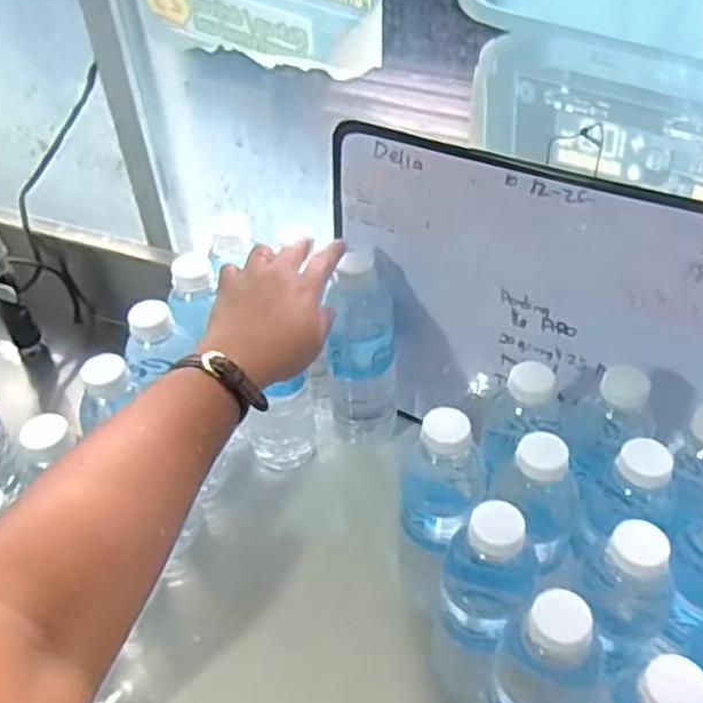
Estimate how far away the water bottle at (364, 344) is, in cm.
70.0
